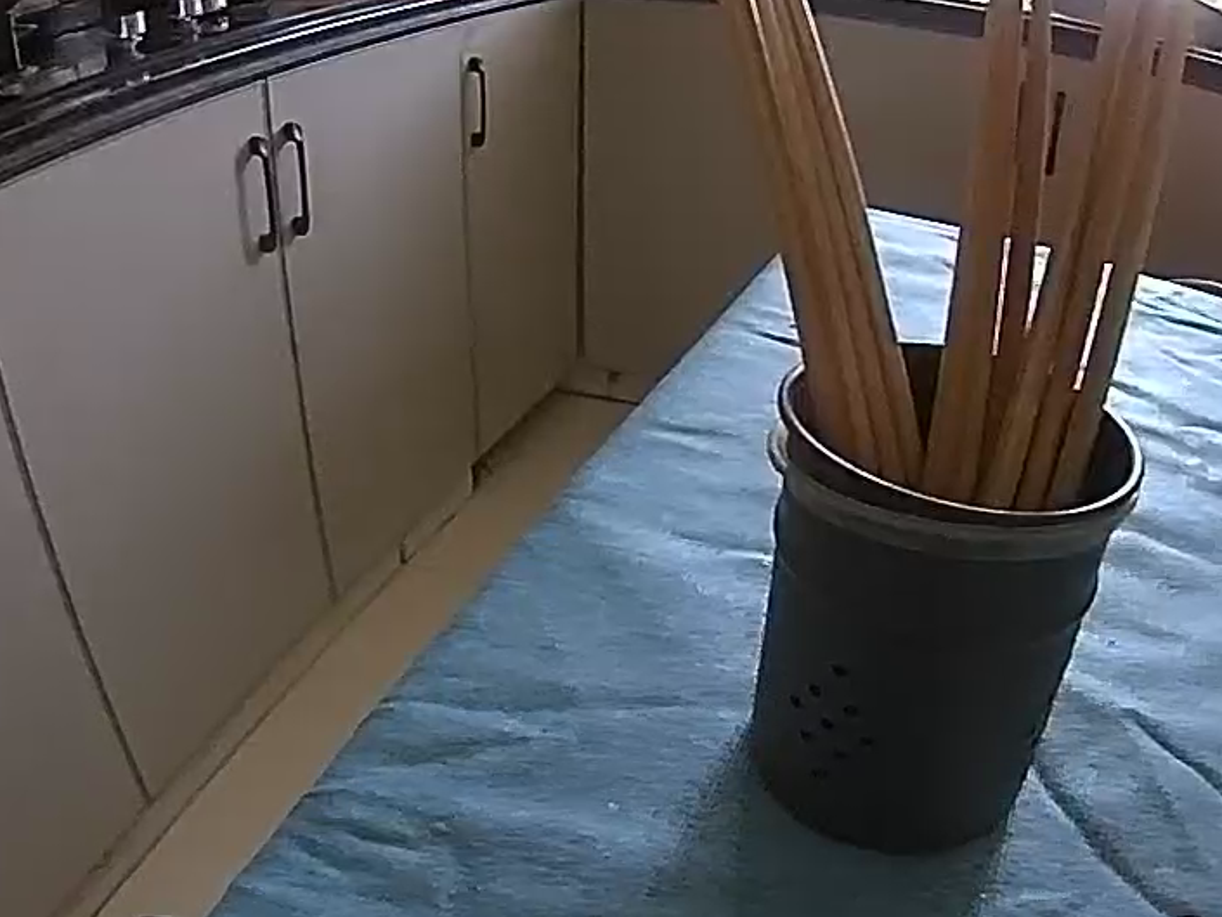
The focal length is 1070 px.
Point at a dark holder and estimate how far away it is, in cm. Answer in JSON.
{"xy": [917, 652], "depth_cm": 21.7}
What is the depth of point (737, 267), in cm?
168.8
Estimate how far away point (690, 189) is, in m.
1.626
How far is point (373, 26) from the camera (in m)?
1.045
